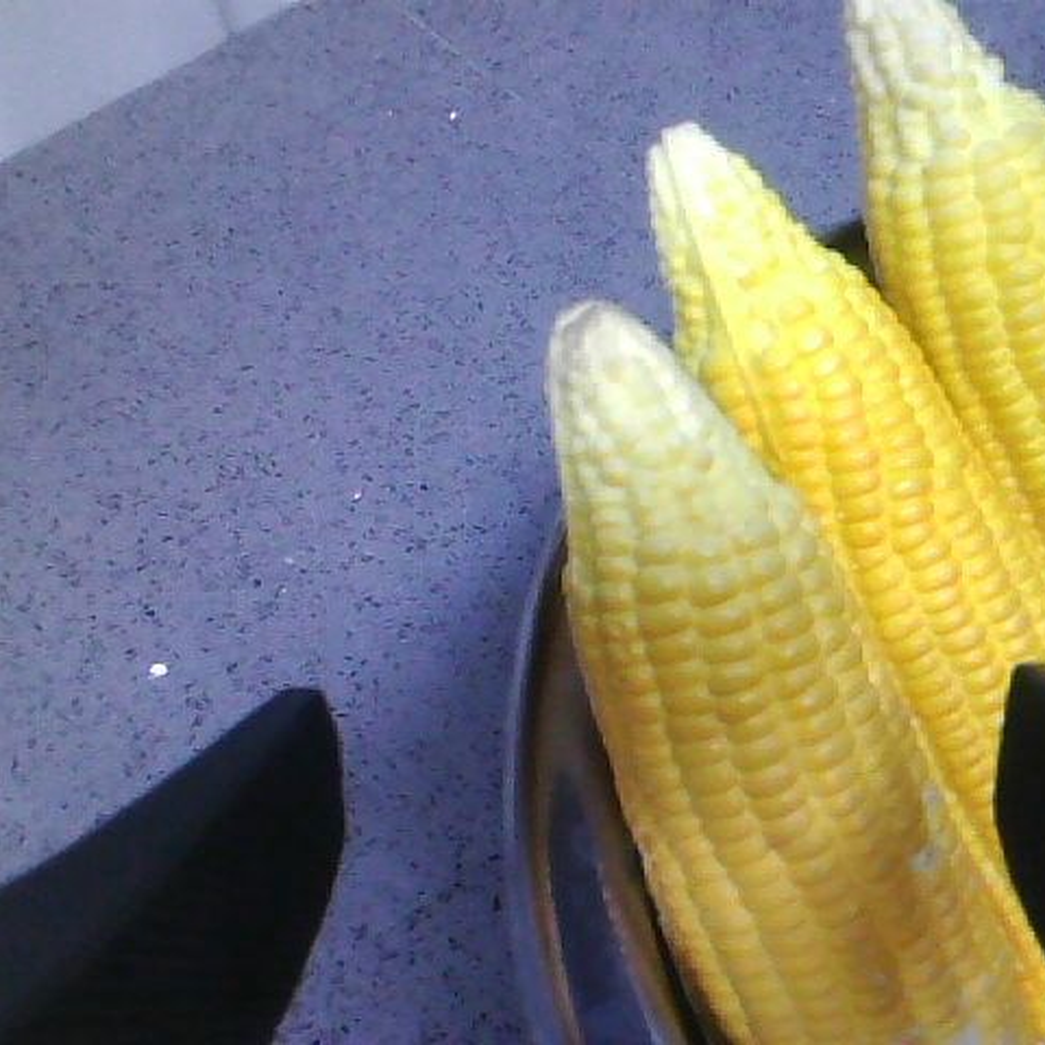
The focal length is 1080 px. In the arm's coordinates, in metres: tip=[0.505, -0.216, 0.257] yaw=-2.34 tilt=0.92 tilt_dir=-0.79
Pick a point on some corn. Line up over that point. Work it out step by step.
Corn: at (834, 904)
Going straight down, the gripper lands at: (647, 827)
Error right in the image ≈ 0.025 m
Error up in the image ≈ -0.009 m
Image right, in the arm's axes = (cos(yaw), sin(yaw)) = (cos(-2.34), sin(-2.34)) = (-0.696, -0.718)
Image up, in the arm's axes = (-sin(yaw), cos(yaw)) = (0.718, -0.696)
Move = error right * image right + error up * image up = 0.025 * (-0.696, -0.718) + (-0.009) * (0.718, -0.696) = (-0.024, -0.012) m
Target = tip + move = (0.505, -0.216) + (-0.024, -0.012) = (0.481, -0.228) m
Distance to move = sqrt((-0.024)^2 + (-0.012)^2) = 0.027 m
Lined up to begin with (within 0.02 m)? 0.027 >= 0.02, so no
